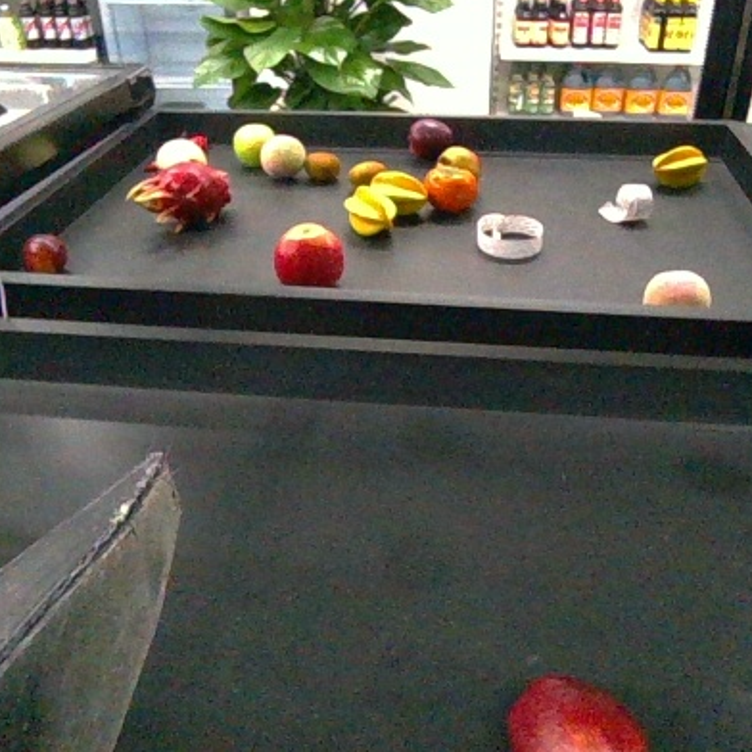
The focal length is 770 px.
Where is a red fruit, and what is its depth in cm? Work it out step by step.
Position in the image: (559, 714)
Endpoints: (509, 713), (632, 713)
Apparent span = 632 - 509 = 123 px
Actual span ≈ 8.0 cm
Depth = focal length · actual span / apparent span = 770 · 8.0 / 123 = 50.1 cm
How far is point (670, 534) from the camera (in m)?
0.679
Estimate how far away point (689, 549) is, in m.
0.664
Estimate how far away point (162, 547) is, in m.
0.094
